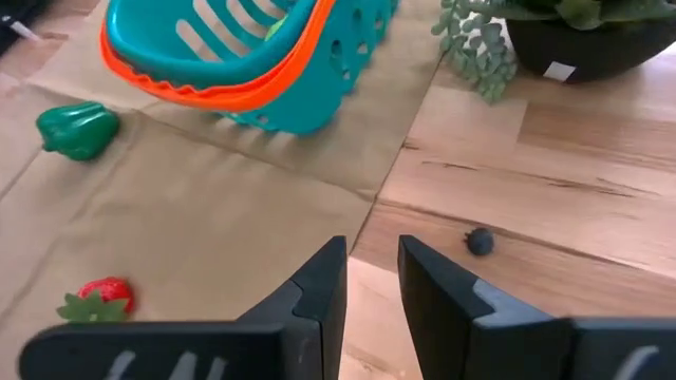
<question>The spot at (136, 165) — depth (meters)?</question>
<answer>0.295m</answer>
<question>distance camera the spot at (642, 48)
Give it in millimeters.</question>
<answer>175mm</answer>
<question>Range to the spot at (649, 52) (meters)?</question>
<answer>0.178m</answer>
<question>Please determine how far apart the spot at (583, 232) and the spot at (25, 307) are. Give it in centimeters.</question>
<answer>38.6cm</answer>
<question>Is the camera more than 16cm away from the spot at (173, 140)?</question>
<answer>yes</answer>
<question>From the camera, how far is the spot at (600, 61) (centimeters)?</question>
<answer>18.7cm</answer>
